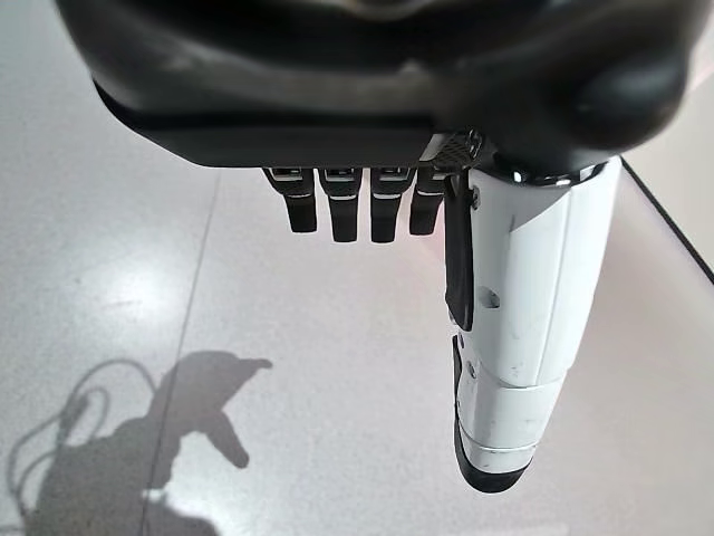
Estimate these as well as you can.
the spot at pixel 46,380 z-depth = 0.45 m.
the spot at pixel 597,431 z-depth = 0.79 m.
the spot at pixel 272,331 z-depth = 0.60 m.
the spot at pixel 30,96 z-depth = 0.67 m.
the spot at pixel 609,503 z-depth = 0.70 m.
the spot at pixel 237,408 z-depth = 0.52 m.
the spot at pixel 164,193 z distance from camera = 0.66 m.
the spot at pixel 30,96 distance from the spot at pixel 46,380 = 0.55 m.
